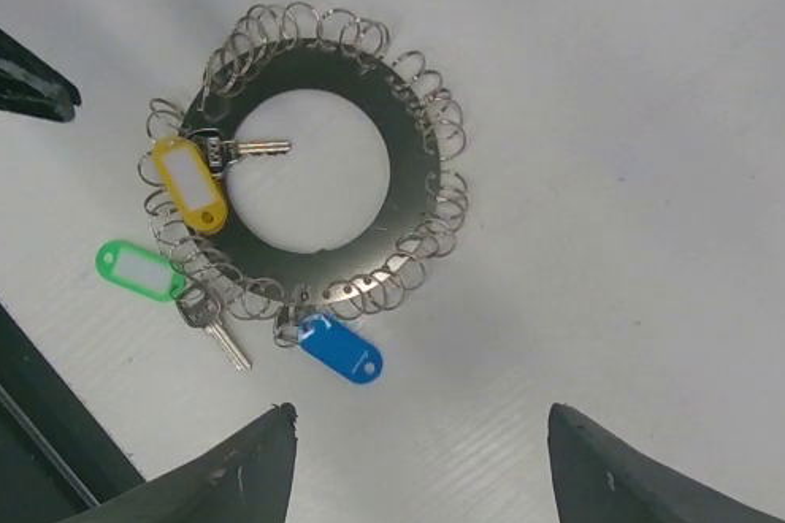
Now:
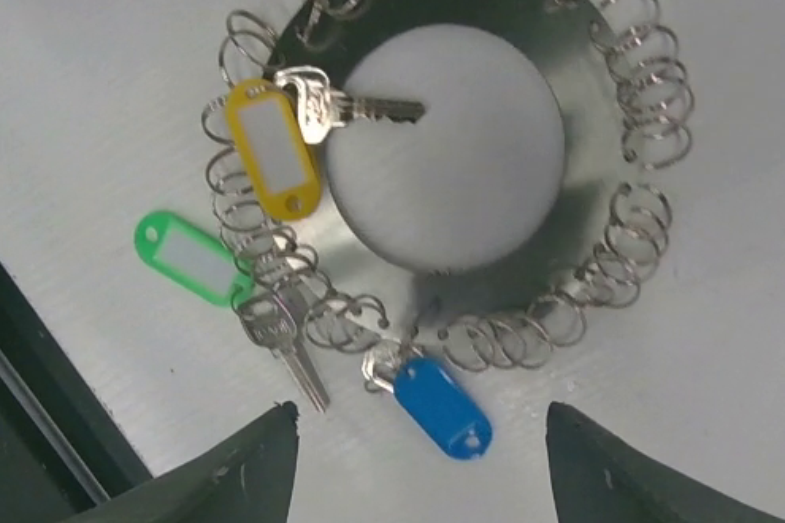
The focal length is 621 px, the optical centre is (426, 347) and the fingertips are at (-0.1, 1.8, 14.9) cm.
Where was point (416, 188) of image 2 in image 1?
[291, 197]
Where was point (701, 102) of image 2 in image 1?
[468, 112]
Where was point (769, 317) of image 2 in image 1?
[552, 246]
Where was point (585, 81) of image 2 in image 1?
[393, 112]
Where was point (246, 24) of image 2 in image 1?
[163, 107]
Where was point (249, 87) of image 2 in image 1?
[168, 141]
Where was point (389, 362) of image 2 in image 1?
[290, 321]
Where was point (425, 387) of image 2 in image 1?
[323, 336]
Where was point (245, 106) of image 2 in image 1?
[166, 153]
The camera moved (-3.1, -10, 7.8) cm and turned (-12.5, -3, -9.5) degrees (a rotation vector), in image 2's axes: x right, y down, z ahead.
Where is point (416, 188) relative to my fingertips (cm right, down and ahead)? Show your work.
Match in image 1: (291, 197)
Lens distortion: small
Corrected for the turn = (291, 197) rotated by (12.5, 3, 9.5) degrees = (355, 26)
Shift in y = 26 - 188 = -162 px
Pixels from centre = 26 - 347 = -321 px
Depth = (focal length * move down - pixels from centre * move ahead) / shift = (621 * (-10) - (-321) * 7.8) / (-162) = (-6210 - (-2503.8)) / (-162) = -3706.2 / (-162) = 22.9 cm
Right of the camera = (x - centre x) * depth / focal length = (416 - 426) * 22.9 / 621 = -0.4 cm
Down from the camera = (y - centre y) * depth / focal length = (188 - 347) * 22.9 / 621 = -5.9 cm
Offset = (right, down, depth) - fingertips = (-0.4, -5.9, 22.9) - (-0.1, 1.8, 14.9) = (-0.3, -7.7, 8.0) cm
Between the fingers? no
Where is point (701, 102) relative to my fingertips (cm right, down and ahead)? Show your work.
Match in image 1: (468, 112)
Lens distortion: small
Corrected for the turn = (468, 112) rotated by (12.5, 3, 9.5) degrees = (563, -47)
Shift in y = -47 - 102 = -149 px
Pixels from centre = -47 - 347 = -394 px
Depth = (focal length * move down - pixels from centre * move ahead) / shift = (621 * (-10) - (-394) * 7.8) / (-149) = (-6210 - (-3073.2)) / (-149) = -3136.8 / (-149) = 21.1 cm
Right of the camera = (x - centre x) * depth / focal length = (701 - 426) * 21.1 / 621 = 9.3 cm
Down from the camera = (y - centre y) * depth / focal length = (102 - 347) * 21.1 / 621 = -8.3 cm
Offset = (right, down, depth) - fingertips = (9.3, -8.3, 21.1) - (-0.1, 1.8, 14.9) = (9.4, -10.1, 6.2) cm
Between the fingers? no
